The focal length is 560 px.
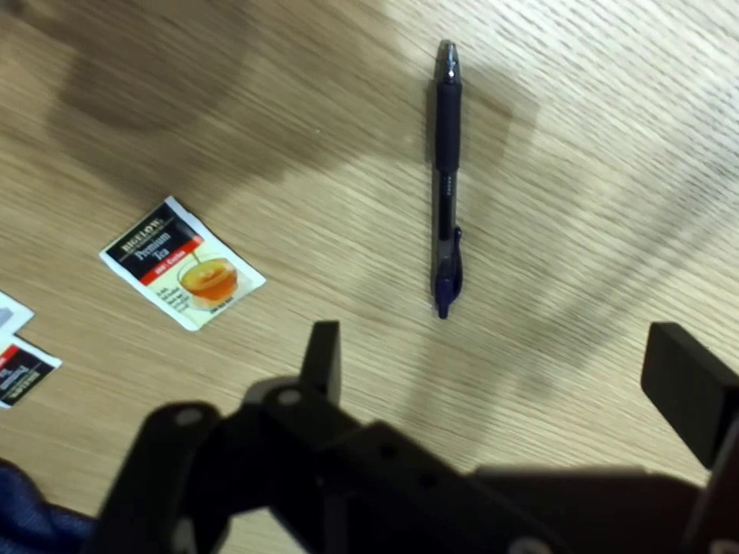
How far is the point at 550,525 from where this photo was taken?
81 mm

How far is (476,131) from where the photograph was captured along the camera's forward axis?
25.6 cm

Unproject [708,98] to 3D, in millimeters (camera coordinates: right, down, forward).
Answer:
(149, -78, 245)

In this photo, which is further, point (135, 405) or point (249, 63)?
point (135, 405)

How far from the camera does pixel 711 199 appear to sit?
273mm

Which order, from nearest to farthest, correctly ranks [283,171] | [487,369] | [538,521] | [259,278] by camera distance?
[538,521], [283,171], [259,278], [487,369]

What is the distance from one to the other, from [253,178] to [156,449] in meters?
0.189

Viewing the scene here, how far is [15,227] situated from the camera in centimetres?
28.7

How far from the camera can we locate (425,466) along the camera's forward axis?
0.088 metres

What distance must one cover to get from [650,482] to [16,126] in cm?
28.2

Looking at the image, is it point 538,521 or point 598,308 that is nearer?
point 538,521

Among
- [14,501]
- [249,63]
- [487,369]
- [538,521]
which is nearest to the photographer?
[538,521]

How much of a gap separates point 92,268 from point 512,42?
9.22 inches

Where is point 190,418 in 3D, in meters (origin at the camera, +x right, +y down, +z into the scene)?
(-0.033, 0.026, 0.107)

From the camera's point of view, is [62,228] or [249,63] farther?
[62,228]

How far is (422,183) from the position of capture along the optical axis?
0.889 ft

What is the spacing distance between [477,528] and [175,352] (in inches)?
11.39

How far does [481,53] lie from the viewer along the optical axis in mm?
236

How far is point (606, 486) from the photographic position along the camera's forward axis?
0.302 ft

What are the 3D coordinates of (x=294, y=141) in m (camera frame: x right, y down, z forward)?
(-0.034, -0.062, 0.260)

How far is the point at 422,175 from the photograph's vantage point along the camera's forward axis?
268 millimetres

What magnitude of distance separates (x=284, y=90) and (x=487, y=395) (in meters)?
0.219

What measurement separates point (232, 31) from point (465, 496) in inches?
8.43
